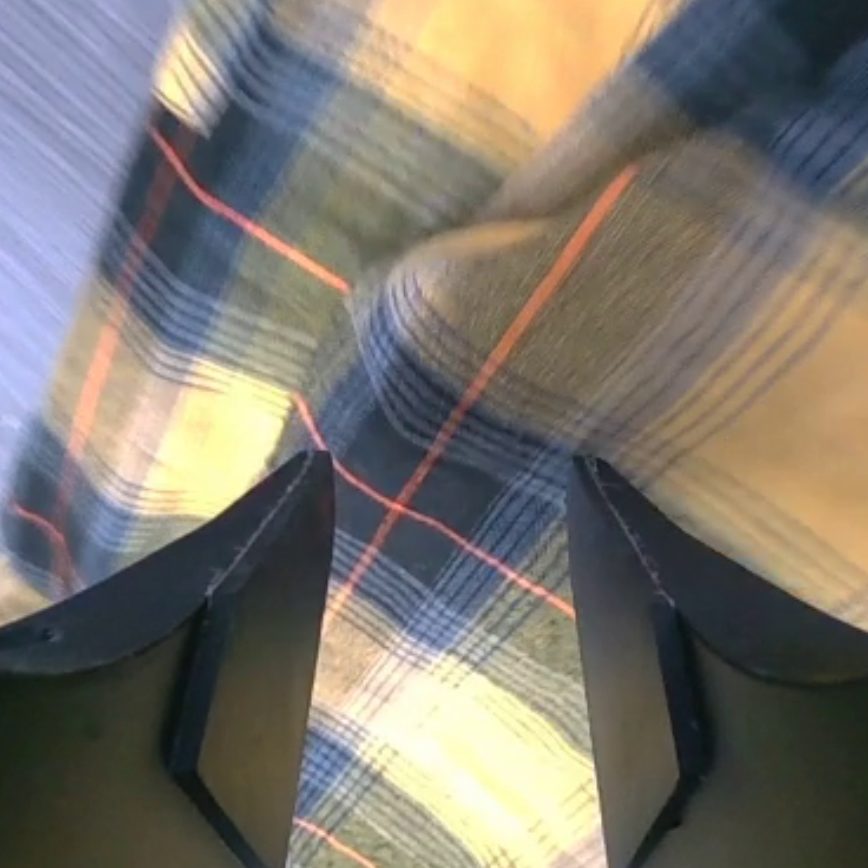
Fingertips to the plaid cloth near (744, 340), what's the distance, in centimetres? 5 centimetres
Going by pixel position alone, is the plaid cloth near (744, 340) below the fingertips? no
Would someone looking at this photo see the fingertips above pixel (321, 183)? no
